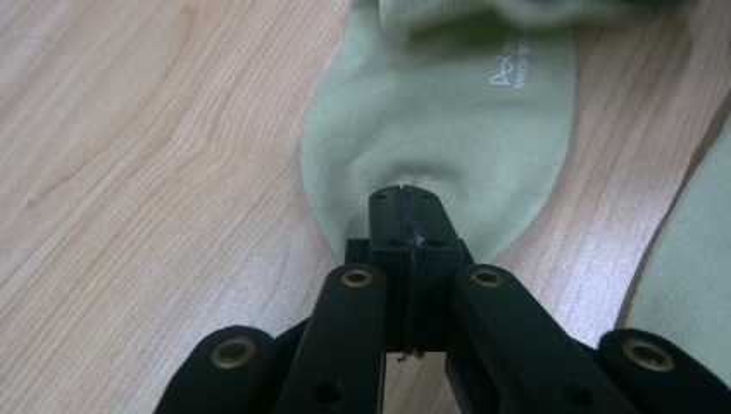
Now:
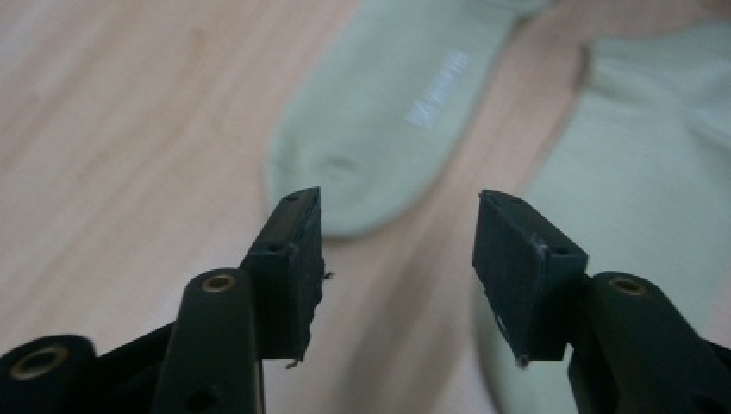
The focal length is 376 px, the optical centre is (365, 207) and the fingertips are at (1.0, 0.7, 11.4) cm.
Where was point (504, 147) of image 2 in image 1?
[633, 157]
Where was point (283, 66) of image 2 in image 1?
[301, 48]
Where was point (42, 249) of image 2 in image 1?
out of view
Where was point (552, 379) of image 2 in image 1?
out of view
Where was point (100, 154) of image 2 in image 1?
[61, 174]
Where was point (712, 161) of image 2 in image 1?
out of view
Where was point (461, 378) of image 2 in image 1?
out of view
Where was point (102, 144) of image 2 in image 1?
[63, 160]
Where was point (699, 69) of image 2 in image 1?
out of view
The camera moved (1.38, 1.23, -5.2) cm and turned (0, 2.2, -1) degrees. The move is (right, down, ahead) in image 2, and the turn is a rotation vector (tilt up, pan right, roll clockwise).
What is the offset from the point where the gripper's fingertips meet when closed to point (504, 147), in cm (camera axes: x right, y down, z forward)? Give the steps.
Match in image 1: (633, 157)
Lens distortion: small
Corrected for the turn = (633, 157) rotated by (0, -2.2, 1) degrees = (613, 163)
Disparity in x = 613 - 504 = 109 px
Pixels from centre = 613 - 365 = 248 px
Depth = (focal length · move right - pixels from centre · move ahead) / disparity = (376 · 1.38 - 248 · (-5.2)) / 109 = (518.88 - (-1289.6)) / 109 = 1808.48 / 109 = 16.6 cm
Right of the camera = (x - centre x) · depth / focal length = (504 - 365) · 16.6 / 376 = 6.1 cm
Down from the camera = (y - centre y) · depth / focal length = (147 - 207) · 16.6 / 376 = -2.6 cm
From the fingertips = (right, down, depth) - fingertips = (6.1, -2.6, 16.6) - (1.0, 0.7, 11.4) = (5.1, -3.3, 5.2) cm
Between the fingers? no
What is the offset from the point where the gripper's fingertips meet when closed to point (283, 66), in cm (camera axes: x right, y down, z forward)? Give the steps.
Match in image 1: (301, 48)
Lens distortion: small
Corrected for the turn = (301, 48) rotated by (0, -2.2, 1) degrees = (289, 46)
Disparity in y = 46 - 66 = -20 px
Pixels from centre = 46 - 207 = -161 px
Depth = (focal length · move down - pixels from centre · move ahead) / disparity = (376 · 1.23 - (-161) · (-5.2)) / (-20) = (462.48 - 837.2) / (-20) = -374.72 / (-20) = 18.7 cm
Right of the camera = (x - centre x) · depth / focal length = (283 - 365) · 18.7 / 376 = -4.1 cm
Down from the camera = (y - centre y) · depth / focal length = (66 - 207) · 18.7 / 376 = -7.0 cm
From the fingertips = (right, down, depth) - fingertips = (-4.1, -7.0, 18.7) - (1.0, 0.7, 11.4) = (-5.1, -7.7, 7.3) cm
Between the fingers? no
